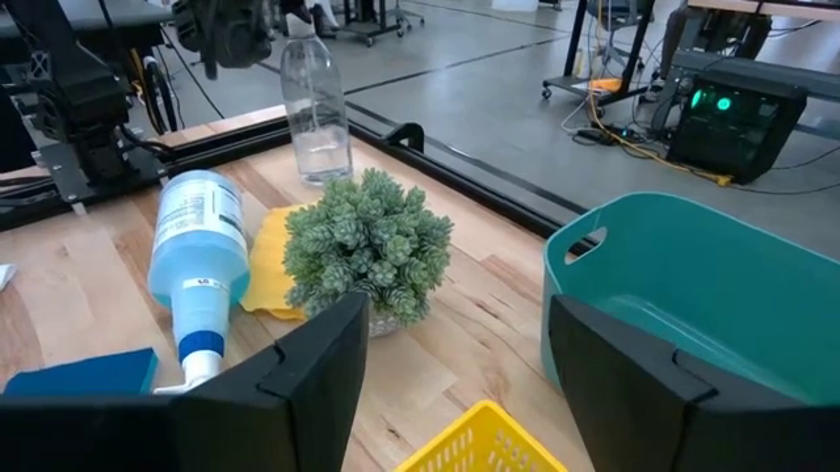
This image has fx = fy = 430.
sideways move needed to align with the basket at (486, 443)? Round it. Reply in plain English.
Centering the tool tip on the basket at (486, 443) calls for a sideways translation of 0.04 metres to the right.
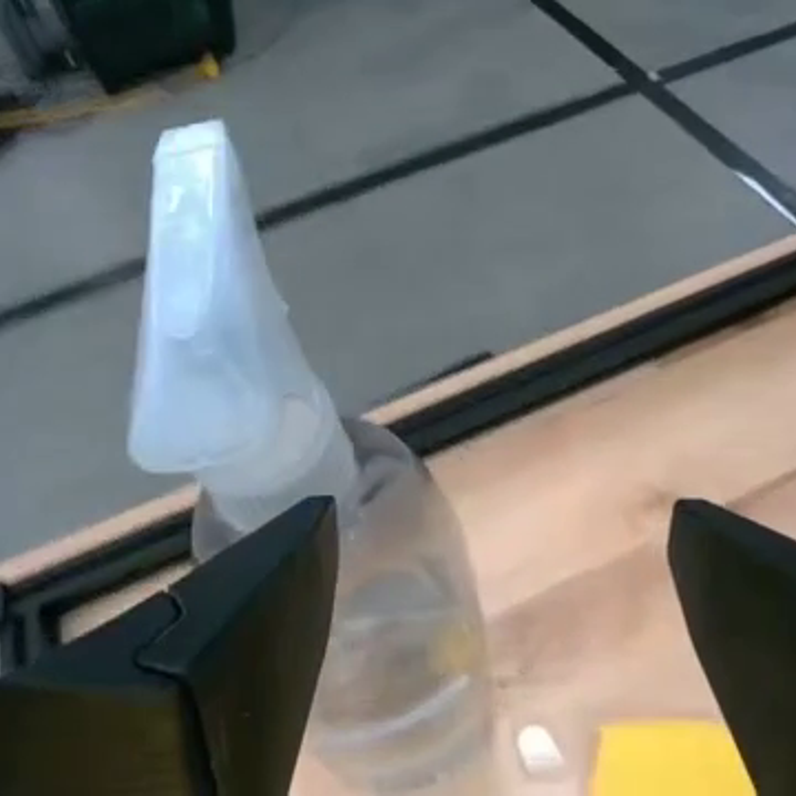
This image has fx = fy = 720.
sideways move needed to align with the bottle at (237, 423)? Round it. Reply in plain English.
Centering the tool tip on the bottle at (237, 423) calls for a sideways translation of 0.05 metres to the left.
